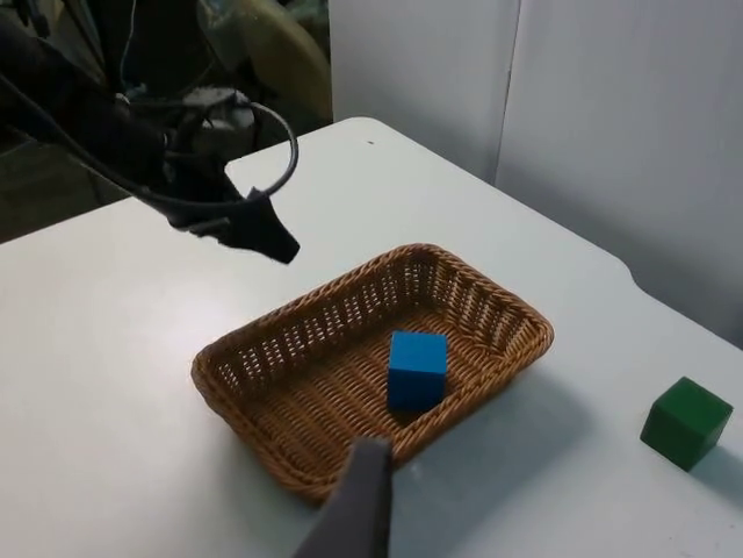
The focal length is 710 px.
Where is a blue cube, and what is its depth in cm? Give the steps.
Location: (417, 367)
Endpoints: (415, 411), (419, 332)
Apparent size = sqrt((419 - 415)^2 + (411 - 332)^2) = 79 px
Real size: about 7.3 cm
Distance = focal length * real size / apparent size = 710 * 7.3 / 79 = 65.6 cm
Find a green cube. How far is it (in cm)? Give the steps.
Location: (687, 422)
Endpoints: (662, 454), (707, 391)
Apparent size = sqrt((707 - 662)^2 + (454 - 391)^2) = 77 px
Real size: about 6.8 cm
Distance = focal length * real size / apparent size = 710 * 6.8 / 77 = 62.7 cm
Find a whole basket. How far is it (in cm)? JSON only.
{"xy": [290, 378], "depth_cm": 68.5}
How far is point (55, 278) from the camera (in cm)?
80.8
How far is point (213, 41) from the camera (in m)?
2.147
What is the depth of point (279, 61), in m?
2.101
